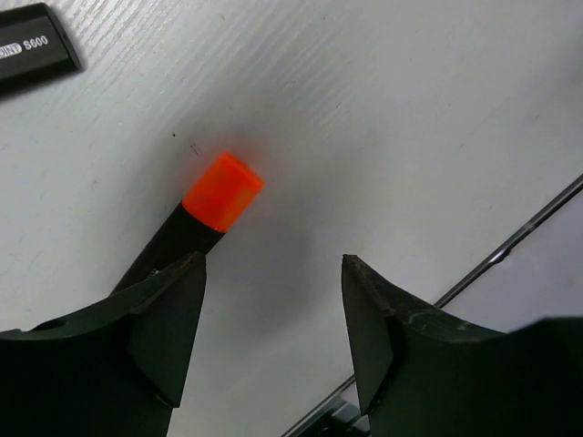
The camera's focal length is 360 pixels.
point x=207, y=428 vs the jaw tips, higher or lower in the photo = Lower
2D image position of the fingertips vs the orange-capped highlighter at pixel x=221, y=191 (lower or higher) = Lower
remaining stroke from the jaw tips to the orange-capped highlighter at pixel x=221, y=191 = 1.4 inches
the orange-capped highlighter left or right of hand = Left
